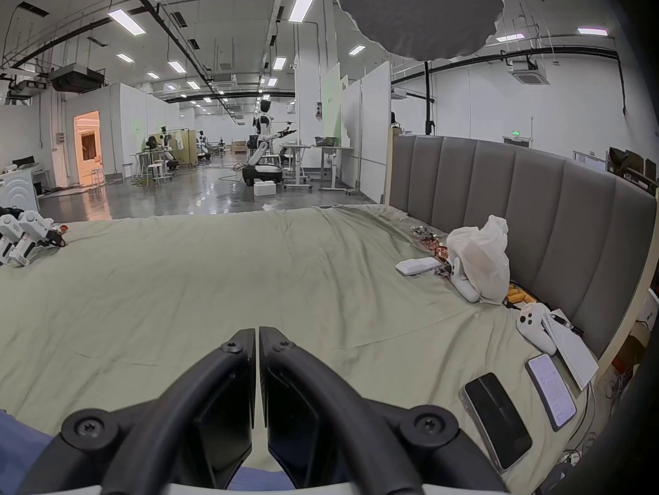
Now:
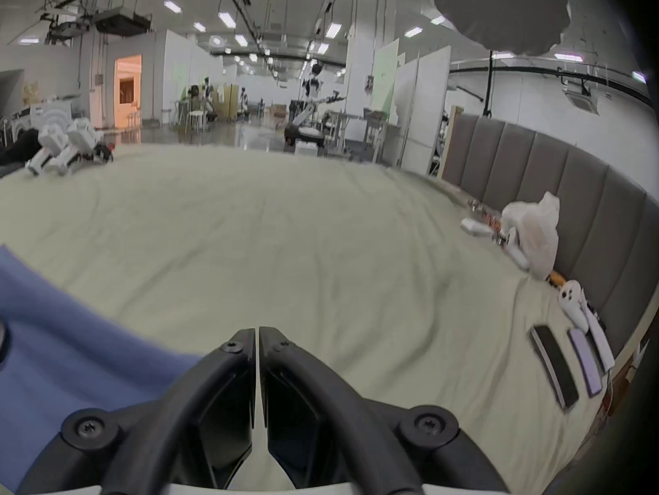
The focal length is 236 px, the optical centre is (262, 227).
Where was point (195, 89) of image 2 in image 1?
[153, 140]
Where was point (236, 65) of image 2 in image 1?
[193, 108]
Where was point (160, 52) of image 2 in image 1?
[116, 106]
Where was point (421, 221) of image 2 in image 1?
[347, 279]
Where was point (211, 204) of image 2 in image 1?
[137, 300]
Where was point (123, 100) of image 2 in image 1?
[86, 156]
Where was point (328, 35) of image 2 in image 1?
[276, 68]
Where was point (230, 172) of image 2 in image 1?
[163, 254]
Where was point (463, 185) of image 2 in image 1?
[410, 210]
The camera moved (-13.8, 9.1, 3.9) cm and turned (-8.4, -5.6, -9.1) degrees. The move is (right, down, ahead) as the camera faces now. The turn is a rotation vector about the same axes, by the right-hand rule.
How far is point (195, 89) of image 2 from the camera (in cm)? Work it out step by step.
In image 1: (153, 140)
Lens distortion: too large to triangulate
Estimated depth ≈ 522.4 cm
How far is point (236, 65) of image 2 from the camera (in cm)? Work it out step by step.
In image 1: (193, 108)
Lens distortion: too large to triangulate
Estimated depth ≈ 602.6 cm
